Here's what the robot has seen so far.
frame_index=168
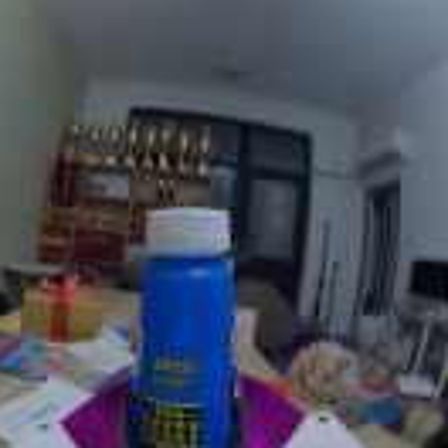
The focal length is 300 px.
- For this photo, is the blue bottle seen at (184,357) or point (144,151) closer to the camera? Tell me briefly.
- The nearer one is the blue bottle seen at (184,357).
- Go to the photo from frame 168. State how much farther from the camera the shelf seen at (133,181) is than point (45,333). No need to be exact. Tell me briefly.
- Roughly 98 in farther from the camera.
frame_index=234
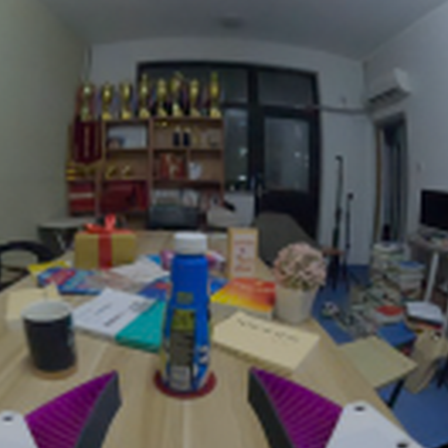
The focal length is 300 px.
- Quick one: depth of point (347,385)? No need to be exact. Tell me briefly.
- 15 in.
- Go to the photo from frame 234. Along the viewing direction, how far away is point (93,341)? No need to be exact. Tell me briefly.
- Roughly 19 in from the viewpoint.
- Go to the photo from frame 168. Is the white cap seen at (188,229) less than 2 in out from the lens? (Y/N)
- N
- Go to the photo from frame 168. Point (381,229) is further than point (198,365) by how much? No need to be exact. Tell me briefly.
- By about 130 in.
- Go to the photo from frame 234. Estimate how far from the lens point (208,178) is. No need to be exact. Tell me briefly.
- Roughly 135 in.
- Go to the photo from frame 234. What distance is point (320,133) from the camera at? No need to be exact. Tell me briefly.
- 142 in, roughly.
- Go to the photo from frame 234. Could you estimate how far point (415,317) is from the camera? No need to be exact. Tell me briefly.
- The camera is 62 in from point (415,317).
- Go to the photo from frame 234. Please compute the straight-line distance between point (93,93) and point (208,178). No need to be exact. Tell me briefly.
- Just about 70 in.
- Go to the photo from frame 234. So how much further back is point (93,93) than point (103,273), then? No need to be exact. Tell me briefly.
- Depth difference is 91 in.
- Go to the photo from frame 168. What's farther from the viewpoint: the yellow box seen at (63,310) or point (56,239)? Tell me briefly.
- It would be point (56,239).
